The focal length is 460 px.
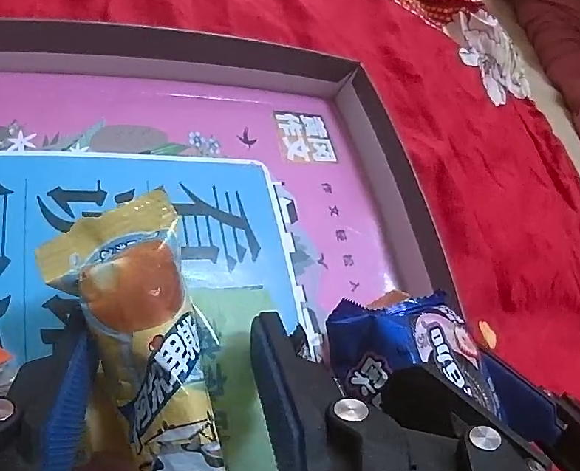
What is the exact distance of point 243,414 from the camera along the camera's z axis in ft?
0.397

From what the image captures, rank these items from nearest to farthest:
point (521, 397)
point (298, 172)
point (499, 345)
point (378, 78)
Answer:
point (521, 397) < point (298, 172) < point (499, 345) < point (378, 78)

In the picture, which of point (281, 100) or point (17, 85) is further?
point (281, 100)

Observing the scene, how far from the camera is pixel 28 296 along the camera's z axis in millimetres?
141

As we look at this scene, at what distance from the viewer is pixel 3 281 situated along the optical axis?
138 mm

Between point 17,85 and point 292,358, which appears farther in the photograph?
point 17,85

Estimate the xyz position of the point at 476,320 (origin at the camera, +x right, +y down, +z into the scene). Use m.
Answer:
(0.110, 0.049, 0.246)

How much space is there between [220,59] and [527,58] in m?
0.510

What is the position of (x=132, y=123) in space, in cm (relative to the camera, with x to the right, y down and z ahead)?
(-7.0, -5.1, 19.4)

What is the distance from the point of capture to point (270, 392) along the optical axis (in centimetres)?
9.8

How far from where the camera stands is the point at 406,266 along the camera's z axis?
0.222 meters

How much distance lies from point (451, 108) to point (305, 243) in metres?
0.188

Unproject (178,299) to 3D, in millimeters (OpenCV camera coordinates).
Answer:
(-26, 15, 106)

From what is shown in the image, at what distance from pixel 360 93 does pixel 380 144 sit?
33 mm

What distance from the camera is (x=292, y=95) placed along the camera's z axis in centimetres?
24.9

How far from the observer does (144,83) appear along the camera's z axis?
0.206 m

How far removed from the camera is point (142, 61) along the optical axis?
200mm

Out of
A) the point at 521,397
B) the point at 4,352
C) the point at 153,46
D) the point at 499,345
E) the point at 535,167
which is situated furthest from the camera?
the point at 535,167

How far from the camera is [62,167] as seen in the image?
168 millimetres

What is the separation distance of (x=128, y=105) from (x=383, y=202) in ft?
0.448

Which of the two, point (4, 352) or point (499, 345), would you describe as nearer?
point (4, 352)

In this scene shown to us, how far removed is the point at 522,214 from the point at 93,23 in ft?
1.012

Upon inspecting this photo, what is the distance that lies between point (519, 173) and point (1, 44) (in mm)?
366
